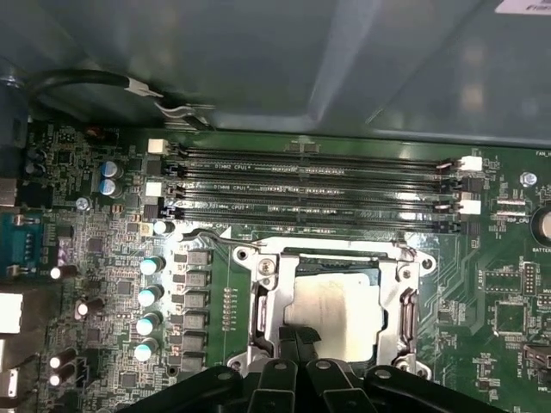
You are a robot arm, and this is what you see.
Going by depth from the camera, is the cpu at (337, 310) the nearer one relative to pixel (133, 94)?
A. Yes
B. No
-> B
The green motherboard at (215, 284) is how far from the camera?
A. 78.0cm
B. 166.0cm
C. 17.2cm
D. 36.6cm
-> C
What distance separates pixel (526, 324) from the camera?
A. 17.4cm
B. 27.4cm
-> A
What's the depth of pixel (386, 356) in this frame?
A. 25.6cm
B. 16.5cm
-> B
